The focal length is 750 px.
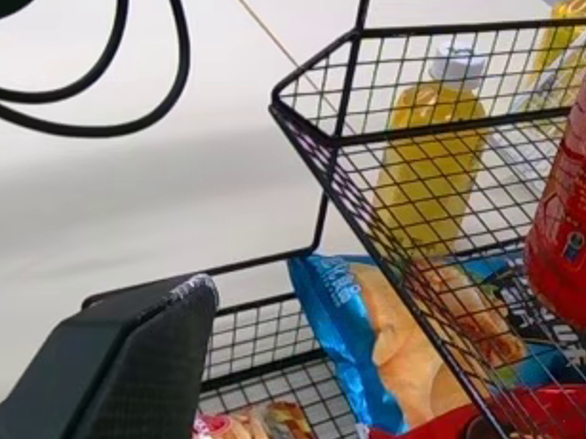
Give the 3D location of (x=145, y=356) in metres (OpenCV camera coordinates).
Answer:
(-0.015, 0.014, 0.079)

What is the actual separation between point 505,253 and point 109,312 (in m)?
0.338

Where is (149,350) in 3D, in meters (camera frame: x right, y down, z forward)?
(-0.015, 0.014, 0.080)

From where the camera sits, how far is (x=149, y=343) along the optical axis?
8.0 centimetres

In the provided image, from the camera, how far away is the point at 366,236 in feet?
0.807

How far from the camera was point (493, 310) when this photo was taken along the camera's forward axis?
1.160 feet

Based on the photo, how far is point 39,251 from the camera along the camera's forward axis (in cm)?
46.9

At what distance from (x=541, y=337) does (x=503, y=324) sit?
0.070 feet

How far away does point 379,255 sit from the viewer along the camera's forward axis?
24.1cm

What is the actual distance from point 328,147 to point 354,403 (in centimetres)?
12.2

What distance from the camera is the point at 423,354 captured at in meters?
0.336

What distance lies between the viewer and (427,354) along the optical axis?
0.336m

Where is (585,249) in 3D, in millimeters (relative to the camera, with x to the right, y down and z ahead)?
(99, 10, 239)

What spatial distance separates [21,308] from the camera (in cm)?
43.6

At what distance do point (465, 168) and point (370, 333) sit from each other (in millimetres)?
138

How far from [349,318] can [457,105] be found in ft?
0.477

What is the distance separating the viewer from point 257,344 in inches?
16.73
